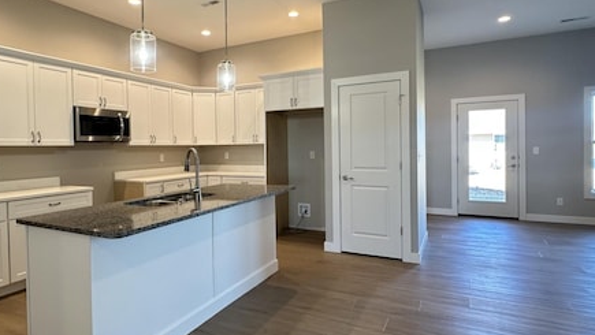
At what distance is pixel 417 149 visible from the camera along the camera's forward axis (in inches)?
165

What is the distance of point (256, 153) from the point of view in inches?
232

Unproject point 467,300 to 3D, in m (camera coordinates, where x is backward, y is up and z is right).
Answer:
(-3.25, -1.13, 1.44)

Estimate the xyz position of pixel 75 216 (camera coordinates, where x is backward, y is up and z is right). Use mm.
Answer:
(-2079, -301, -1361)

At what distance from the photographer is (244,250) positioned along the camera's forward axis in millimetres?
3258

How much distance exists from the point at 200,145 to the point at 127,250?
13.5ft

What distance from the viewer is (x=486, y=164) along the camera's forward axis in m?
6.76

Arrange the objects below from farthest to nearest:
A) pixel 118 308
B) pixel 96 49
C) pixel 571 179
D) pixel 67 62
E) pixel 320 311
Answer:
1. pixel 571 179
2. pixel 96 49
3. pixel 67 62
4. pixel 320 311
5. pixel 118 308

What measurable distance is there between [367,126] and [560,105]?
403 centimetres

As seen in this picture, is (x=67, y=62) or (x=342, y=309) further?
(x=67, y=62)

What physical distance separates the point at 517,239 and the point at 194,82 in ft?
18.4

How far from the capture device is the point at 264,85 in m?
5.26

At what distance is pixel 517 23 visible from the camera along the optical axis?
5.67 m

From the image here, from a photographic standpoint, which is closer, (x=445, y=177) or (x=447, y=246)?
(x=447, y=246)

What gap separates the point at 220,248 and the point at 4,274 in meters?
2.04

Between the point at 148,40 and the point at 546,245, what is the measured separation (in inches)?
210

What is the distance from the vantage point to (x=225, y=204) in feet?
8.52

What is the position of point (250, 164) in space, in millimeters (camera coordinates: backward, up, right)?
(-5943, 52, -805)

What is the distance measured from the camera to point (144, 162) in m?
5.19

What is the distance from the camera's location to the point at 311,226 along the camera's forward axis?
5.82 m

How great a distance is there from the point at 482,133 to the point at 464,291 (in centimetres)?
417

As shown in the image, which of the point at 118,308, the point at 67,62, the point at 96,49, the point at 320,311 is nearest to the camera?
the point at 118,308

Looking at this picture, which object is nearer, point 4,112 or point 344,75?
point 4,112
